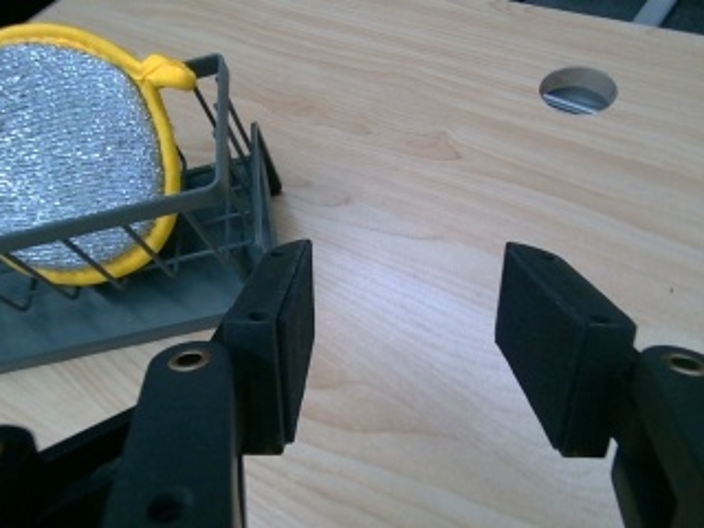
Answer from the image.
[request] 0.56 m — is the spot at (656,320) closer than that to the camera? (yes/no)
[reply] Yes.
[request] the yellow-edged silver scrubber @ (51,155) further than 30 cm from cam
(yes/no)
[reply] No.
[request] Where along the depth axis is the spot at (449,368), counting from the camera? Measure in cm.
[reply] I'd estimate 24 cm.
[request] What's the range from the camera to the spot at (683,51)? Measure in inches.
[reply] It's about 13 in away.
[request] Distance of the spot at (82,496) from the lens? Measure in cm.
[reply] It's roughly 6 cm from the lens.
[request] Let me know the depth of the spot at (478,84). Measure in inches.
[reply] Estimated at 14 in.
